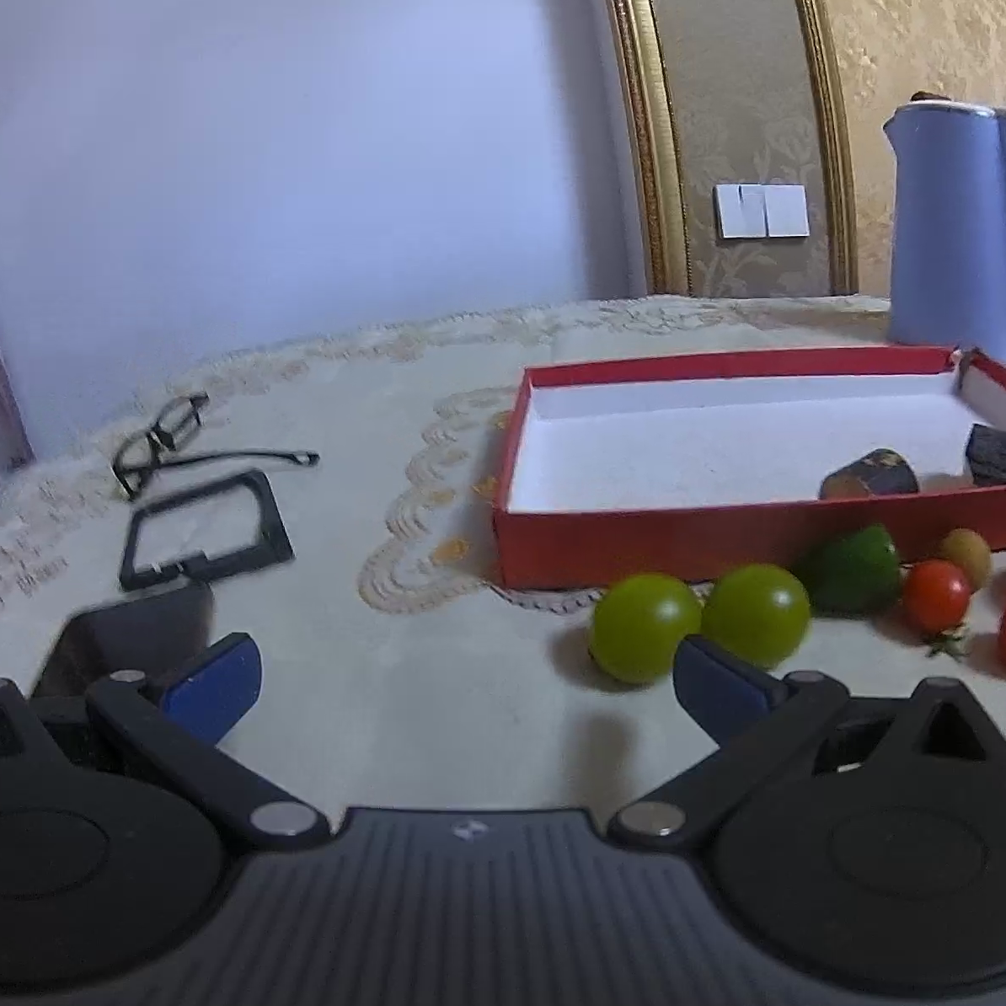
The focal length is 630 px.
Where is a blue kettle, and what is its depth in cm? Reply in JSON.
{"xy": [966, 285], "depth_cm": 38.6}
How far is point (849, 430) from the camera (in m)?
0.31
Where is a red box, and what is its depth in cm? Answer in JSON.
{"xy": [634, 464], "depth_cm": 31.9}
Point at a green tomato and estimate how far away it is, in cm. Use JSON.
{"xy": [644, 616], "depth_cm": 17.5}
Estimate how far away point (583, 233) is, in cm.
98.4
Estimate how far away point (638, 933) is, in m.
0.04
